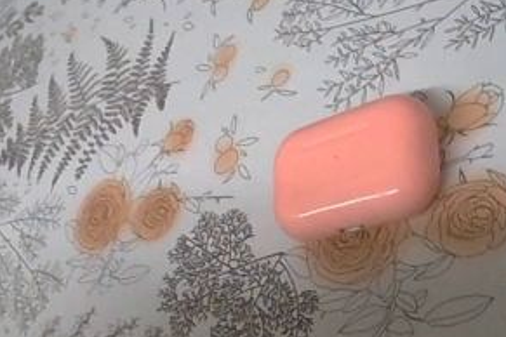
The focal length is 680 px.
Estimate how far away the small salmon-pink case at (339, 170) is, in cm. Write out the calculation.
Real span ≈ 5.7 cm
Edges: (274, 187), (437, 147)
Span in the image = √((437 - 274)² + (187 - 147)²) = 168 px
Depth = focal length × real span / span in the image = 680 × 5.7 / 168 = 23.1 cm
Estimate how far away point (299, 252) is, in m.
0.254
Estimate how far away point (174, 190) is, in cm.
31.5
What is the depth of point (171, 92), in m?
0.344
